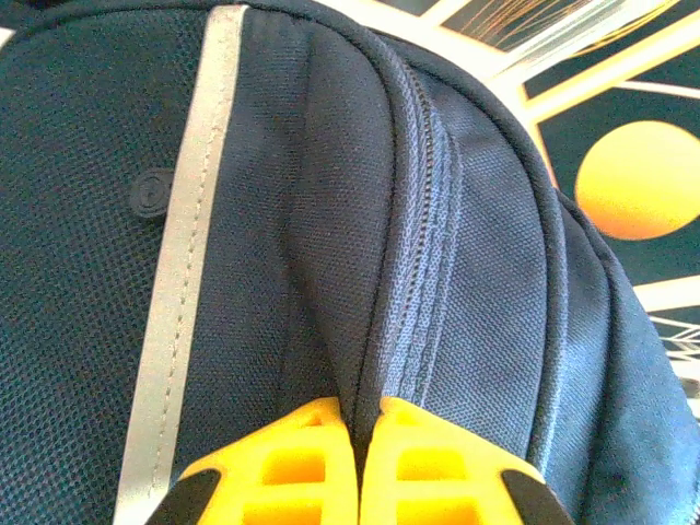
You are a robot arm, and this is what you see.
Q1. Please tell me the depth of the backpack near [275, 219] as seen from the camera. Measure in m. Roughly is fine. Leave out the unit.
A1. 0.10

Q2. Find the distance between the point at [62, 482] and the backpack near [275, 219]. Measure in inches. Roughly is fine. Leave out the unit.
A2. 3

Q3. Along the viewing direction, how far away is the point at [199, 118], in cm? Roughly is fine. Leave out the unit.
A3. 10

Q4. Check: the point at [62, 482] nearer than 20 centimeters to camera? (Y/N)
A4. Y.

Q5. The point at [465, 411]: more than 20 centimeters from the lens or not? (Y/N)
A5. N.

